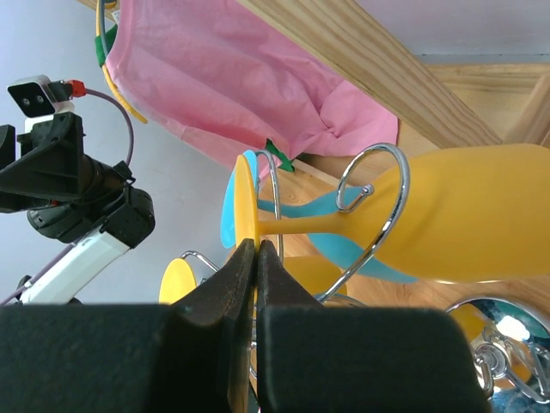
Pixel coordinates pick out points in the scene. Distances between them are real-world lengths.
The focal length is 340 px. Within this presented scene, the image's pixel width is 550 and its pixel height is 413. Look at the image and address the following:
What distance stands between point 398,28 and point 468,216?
21.86 inches

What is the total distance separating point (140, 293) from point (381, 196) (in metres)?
0.971

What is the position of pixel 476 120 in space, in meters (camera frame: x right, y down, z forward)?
(0.220, -0.090, 0.356)

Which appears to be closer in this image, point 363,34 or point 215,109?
point 363,34

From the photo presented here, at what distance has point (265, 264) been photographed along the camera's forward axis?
110mm

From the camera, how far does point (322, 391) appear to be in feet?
0.095

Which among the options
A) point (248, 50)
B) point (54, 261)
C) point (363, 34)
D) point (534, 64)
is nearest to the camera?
point (363, 34)

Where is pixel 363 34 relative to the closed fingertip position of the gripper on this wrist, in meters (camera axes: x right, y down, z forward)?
(0.078, -0.154, 0.115)

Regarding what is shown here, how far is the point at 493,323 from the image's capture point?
0.370 m

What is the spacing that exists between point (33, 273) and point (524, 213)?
0.990 metres

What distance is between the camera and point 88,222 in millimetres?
461

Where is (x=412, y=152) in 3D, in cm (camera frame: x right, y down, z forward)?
(22.8, -8.4, 54.5)

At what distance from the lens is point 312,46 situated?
0.251 meters

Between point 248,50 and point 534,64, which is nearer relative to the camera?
point 534,64

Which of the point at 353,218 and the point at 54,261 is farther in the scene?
the point at 54,261

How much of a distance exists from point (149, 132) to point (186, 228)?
28.8 cm

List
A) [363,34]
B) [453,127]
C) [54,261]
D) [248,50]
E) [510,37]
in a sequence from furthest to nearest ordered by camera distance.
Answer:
[248,50] → [54,261] → [510,37] → [453,127] → [363,34]

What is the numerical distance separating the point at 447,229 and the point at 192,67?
0.552 meters

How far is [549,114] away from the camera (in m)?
0.383

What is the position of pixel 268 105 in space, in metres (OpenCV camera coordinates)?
(-0.008, -0.198, 0.672)

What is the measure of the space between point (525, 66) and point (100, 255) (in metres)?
0.616

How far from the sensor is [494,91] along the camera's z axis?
18.06 inches

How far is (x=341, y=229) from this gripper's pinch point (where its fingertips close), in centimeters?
3.8

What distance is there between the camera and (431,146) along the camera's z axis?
515 mm

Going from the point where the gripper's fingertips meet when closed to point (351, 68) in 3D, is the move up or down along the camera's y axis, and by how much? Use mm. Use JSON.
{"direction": "up", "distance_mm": 130}

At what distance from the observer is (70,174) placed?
1.207ft

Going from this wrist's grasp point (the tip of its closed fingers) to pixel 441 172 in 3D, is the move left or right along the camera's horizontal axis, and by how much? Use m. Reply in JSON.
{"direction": "right", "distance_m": 0.076}
